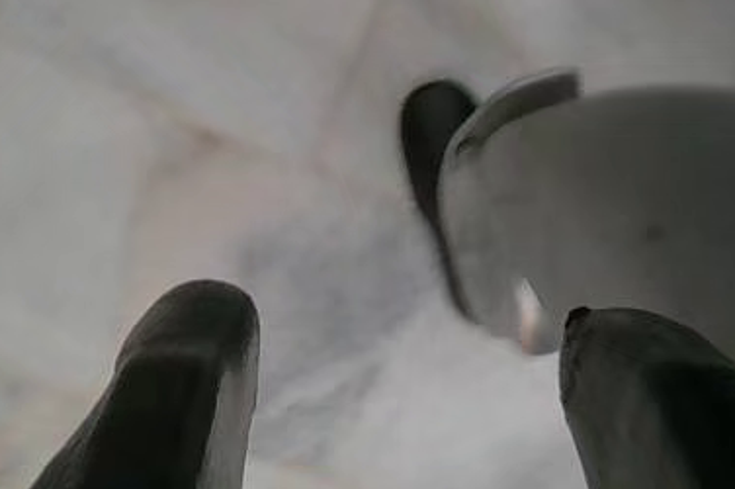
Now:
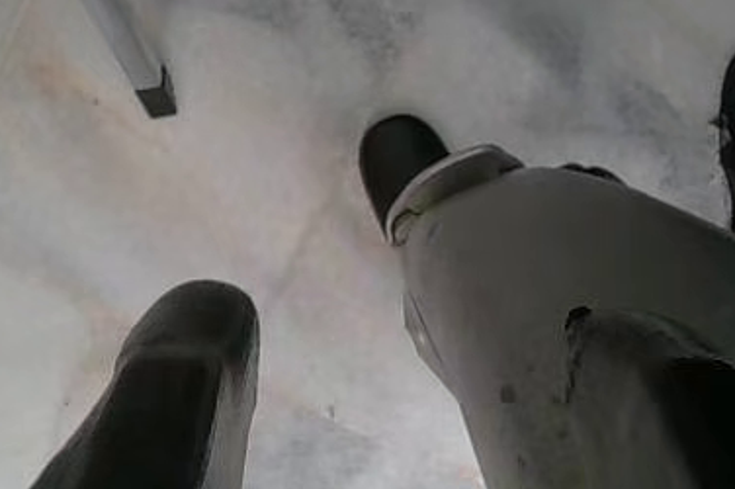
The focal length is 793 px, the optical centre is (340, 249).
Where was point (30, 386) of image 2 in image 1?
[100, 202]
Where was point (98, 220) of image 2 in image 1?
[159, 12]
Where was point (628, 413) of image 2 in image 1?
on the gripper
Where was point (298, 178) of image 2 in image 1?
out of view
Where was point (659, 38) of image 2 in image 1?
out of view
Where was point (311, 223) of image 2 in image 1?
out of view
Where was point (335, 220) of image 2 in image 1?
out of view
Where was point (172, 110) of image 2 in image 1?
out of view
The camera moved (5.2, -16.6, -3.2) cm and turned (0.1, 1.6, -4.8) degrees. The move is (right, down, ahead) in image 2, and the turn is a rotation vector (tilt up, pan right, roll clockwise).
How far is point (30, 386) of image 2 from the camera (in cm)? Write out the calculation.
Match in image 1: (100, 202)
Lens distortion: small
With the camera's turn undone = (100, 202) rotated by (-0.1, -1.6, 4.8) degrees = (80, 182)
Shift in y = 182 - 386 = -204 px
Pixels from centre = 182 - 249 = -67 px
Depth = (focal length * move down - pixels from centre * move ahead) / shift = (793 * (-16.6) - (-67) * (-3.2)) / (-204) = (-13163.8 - 214.4) / (-204) = -13378.2 / (-204) = 65.6 cm
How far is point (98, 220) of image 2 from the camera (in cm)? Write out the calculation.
Match in image 1: (159, 12)
Lens distortion: small
With the camera's turn undone = (159, 12) rotated by (-0.1, -1.6, 4.8) degrees = (156, -3)
Shift in y = -3 - 220 = -223 px
Pixels from centre = -3 - 249 = -252 px
Depth = (focal length * move down - pixels from centre * move ahead) / shift = (793 * (-16.6) - (-252) * (-3.2)) / (-223) = (-13163.8 - 806.4) / (-223) = -13970.2 / (-223) = 62.6 cm
